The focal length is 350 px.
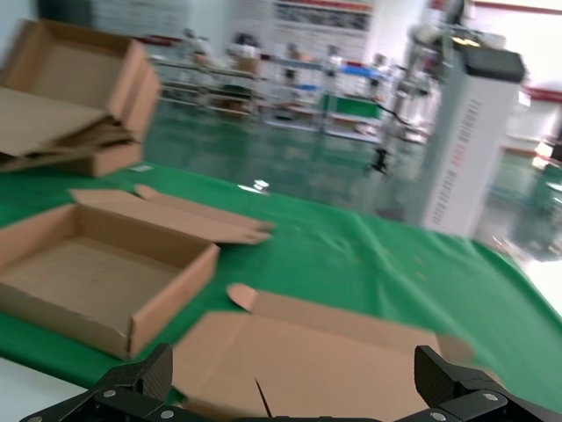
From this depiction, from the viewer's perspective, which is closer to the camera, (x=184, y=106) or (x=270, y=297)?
(x=270, y=297)

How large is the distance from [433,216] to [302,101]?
4604 millimetres

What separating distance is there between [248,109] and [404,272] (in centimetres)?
579.7

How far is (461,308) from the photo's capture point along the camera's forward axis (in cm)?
51.9

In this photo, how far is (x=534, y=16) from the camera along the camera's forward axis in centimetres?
466.8

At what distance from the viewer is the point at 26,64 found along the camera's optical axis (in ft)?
2.670

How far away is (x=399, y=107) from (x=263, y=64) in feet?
14.679

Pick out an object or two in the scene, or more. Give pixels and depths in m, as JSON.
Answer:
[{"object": "lid", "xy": [335, 347], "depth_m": 0.389}]

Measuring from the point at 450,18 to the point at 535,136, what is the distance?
13.666ft

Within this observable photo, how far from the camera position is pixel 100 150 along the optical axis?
31.47 inches

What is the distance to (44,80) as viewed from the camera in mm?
822

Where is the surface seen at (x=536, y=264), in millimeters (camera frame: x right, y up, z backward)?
(1770, -362, -2376)

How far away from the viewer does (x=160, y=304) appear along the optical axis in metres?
0.363

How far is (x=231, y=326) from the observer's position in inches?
15.84

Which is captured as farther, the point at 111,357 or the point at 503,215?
the point at 503,215

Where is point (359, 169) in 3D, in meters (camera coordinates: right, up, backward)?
(0.946, 0.530, -4.236)

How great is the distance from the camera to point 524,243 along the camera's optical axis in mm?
2694
